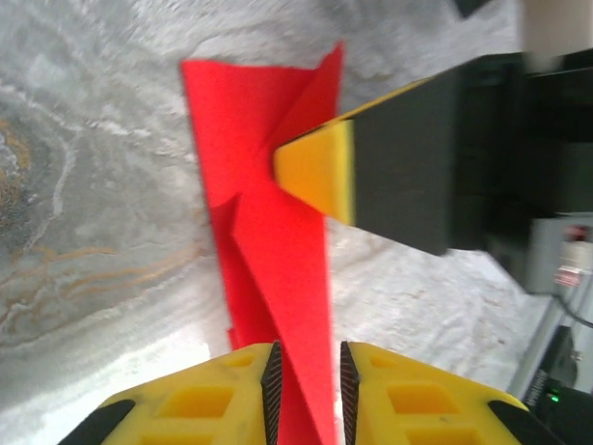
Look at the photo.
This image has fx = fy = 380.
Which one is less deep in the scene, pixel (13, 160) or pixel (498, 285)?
pixel (13, 160)
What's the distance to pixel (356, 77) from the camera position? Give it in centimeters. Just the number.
18.6
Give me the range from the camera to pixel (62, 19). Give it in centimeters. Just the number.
10.6
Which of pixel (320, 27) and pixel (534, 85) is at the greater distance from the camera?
pixel (320, 27)
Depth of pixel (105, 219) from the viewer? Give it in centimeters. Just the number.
11.3
